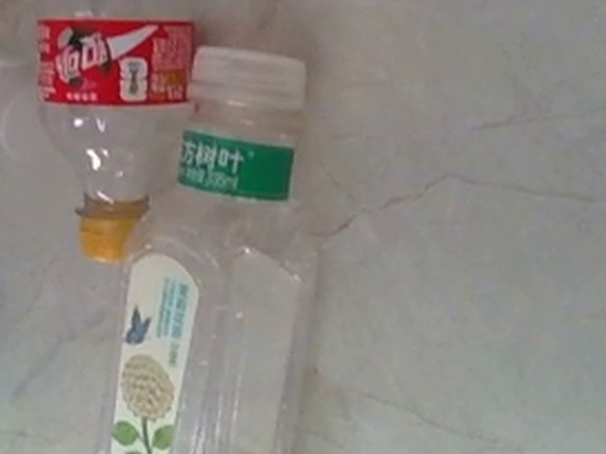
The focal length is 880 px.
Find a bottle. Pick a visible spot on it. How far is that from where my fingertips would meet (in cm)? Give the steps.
Where the fingertips would meet: pixel (193, 448), depth: about 9.3 cm
Bottle: pixel (221, 259), depth: about 28.7 cm
Ahead = object depth - fingertip depth = 28.7 - 9.3 = 19.4 cm
Right of the fingertips: about 1.2 cm
Down from the fingertips: about 1.1 cm
Straight-line distance = sqrt(ahead^2 + right^2 + down^2) = sqrt(19.4^2 + 1.2^2 + 1.1^2) = 19.5 cm
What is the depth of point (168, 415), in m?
0.286
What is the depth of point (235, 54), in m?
0.295
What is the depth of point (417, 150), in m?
0.286
